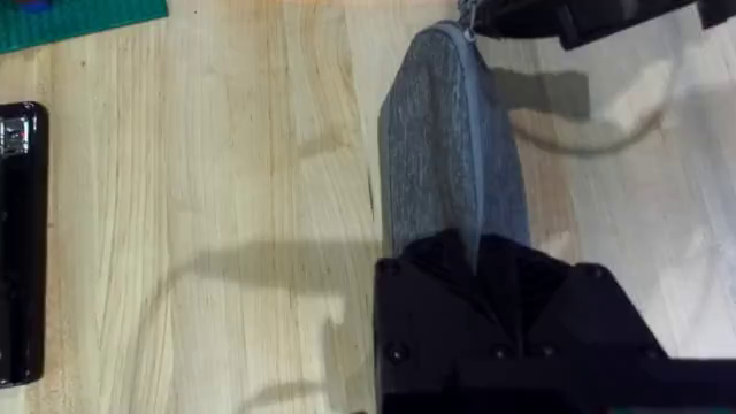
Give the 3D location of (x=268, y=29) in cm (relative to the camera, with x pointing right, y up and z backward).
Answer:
(-7.1, 13.5, -31.0)

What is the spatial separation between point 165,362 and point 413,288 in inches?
7.42

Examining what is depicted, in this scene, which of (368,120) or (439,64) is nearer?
(439,64)

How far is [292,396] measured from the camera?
262mm

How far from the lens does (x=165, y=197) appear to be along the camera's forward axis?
28.5 cm

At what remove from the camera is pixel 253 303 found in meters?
0.272

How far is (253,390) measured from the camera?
26.2 cm

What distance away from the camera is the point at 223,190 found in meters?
0.286

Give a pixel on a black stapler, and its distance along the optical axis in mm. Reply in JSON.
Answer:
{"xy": [21, 240], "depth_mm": 267}

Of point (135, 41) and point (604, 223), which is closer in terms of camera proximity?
point (604, 223)

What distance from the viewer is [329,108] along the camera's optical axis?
29.9 cm

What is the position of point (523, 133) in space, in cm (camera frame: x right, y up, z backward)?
(11.3, 5.5, -29.7)

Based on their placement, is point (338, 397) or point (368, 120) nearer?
point (338, 397)

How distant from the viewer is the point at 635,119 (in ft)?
0.983

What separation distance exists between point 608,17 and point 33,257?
0.345m

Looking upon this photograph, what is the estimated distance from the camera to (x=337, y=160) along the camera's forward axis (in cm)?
29.1

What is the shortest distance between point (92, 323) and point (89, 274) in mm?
32

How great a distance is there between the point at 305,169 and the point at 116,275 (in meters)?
0.142

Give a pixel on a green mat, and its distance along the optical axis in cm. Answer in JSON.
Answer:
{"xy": [79, 21], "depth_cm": 30.7}
